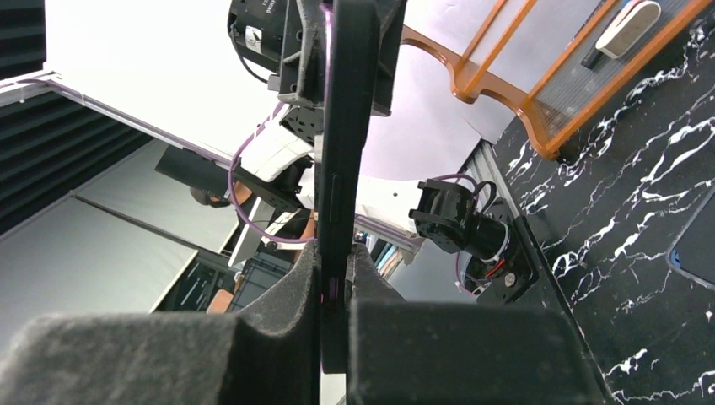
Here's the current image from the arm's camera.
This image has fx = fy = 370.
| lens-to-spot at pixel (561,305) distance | 39.3 cm. |
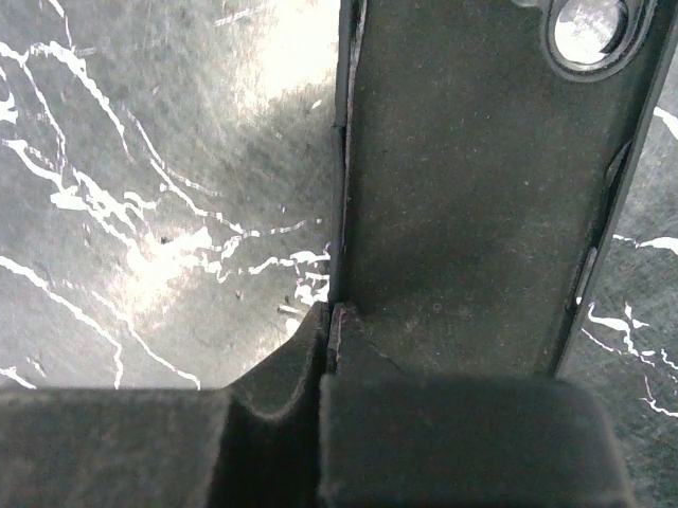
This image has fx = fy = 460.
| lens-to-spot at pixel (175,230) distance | 14.8 cm. |
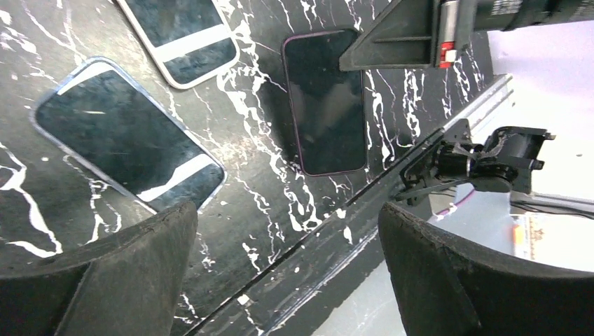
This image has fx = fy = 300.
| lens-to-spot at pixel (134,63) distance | 25.5 cm. |
